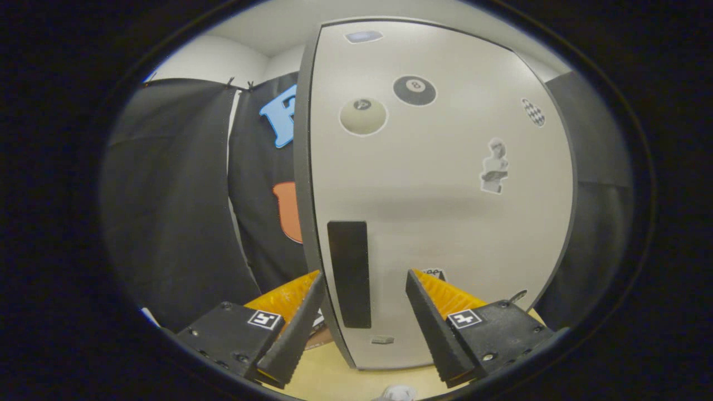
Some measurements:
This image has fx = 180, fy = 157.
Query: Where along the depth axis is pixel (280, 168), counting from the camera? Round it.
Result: 0.71 m
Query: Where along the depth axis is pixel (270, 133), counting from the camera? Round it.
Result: 0.72 m
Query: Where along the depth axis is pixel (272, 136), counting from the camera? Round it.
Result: 0.72 m
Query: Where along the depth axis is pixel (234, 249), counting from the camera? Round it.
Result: 0.69 m
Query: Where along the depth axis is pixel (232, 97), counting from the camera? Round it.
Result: 0.62 m
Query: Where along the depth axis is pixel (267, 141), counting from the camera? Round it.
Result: 0.72 m
